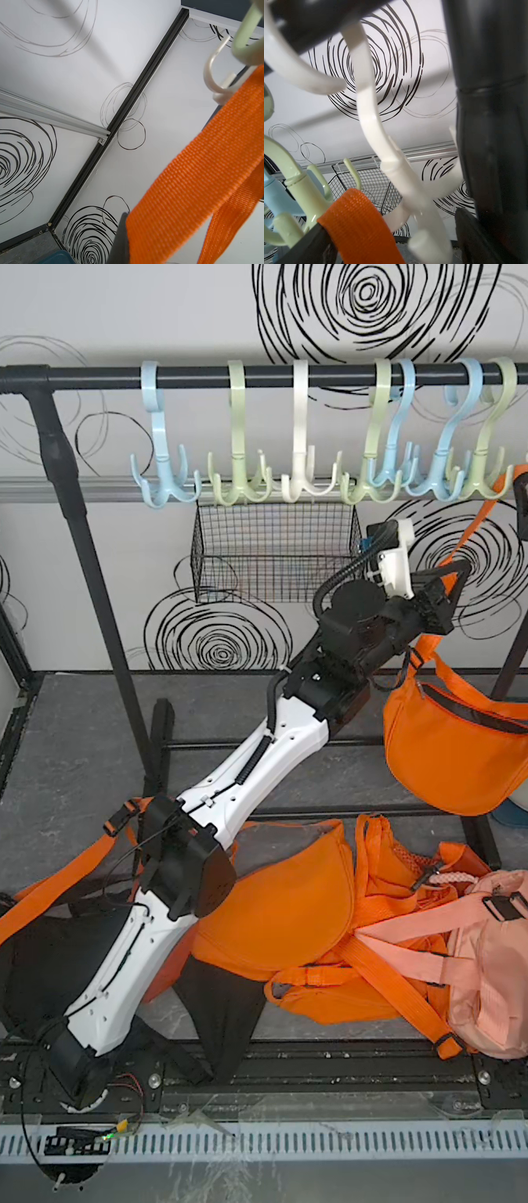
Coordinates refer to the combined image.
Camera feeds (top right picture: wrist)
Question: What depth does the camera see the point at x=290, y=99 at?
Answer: I'd estimate 51.1 centimeters.

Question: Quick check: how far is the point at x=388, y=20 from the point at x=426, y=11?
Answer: ~8.3 centimeters

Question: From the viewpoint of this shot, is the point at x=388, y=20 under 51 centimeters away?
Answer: Yes.

